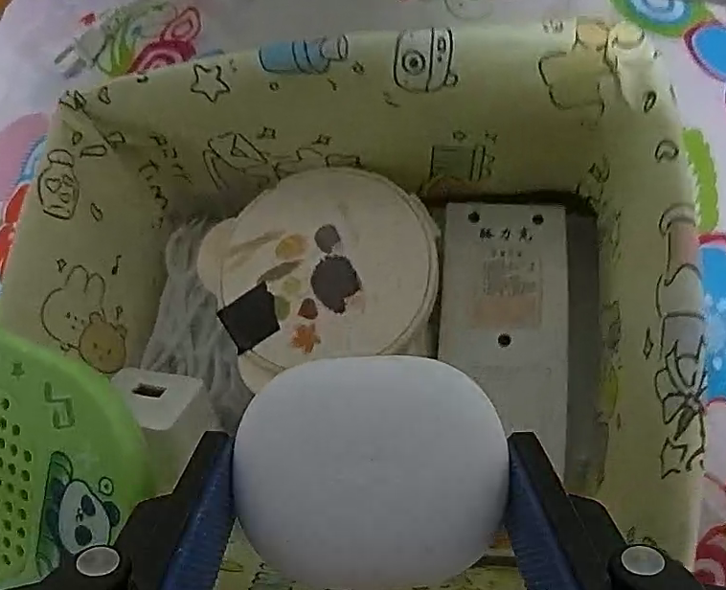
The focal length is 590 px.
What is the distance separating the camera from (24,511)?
11.5 cm

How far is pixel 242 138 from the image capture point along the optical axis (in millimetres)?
193

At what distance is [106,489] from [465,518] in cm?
7.2

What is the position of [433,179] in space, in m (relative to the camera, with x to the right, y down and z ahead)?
(0.025, -0.041, 0.208)

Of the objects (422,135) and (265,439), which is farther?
(422,135)

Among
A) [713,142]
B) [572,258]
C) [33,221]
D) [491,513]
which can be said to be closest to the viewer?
[491,513]

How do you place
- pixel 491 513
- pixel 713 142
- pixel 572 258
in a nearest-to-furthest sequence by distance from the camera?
pixel 491 513 < pixel 572 258 < pixel 713 142

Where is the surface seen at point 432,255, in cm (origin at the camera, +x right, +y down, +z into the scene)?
(2.2, -1.3, 18.8)

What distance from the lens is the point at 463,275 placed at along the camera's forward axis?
0.202m

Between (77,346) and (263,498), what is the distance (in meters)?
0.117

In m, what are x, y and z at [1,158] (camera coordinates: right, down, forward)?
(-0.244, -0.092, 0.337)

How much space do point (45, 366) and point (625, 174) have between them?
0.157 metres

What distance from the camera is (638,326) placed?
136 mm

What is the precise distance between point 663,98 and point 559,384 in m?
0.097

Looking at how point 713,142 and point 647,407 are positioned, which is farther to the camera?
point 713,142

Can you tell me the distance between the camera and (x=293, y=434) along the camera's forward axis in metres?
0.114

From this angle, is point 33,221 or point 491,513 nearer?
point 491,513

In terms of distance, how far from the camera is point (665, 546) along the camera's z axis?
4.02 inches

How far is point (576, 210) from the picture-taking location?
206 mm

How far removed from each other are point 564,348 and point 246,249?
11.3 centimetres

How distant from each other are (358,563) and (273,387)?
0.129 ft

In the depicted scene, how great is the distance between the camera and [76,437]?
0.111m

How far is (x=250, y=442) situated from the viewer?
11.4 cm
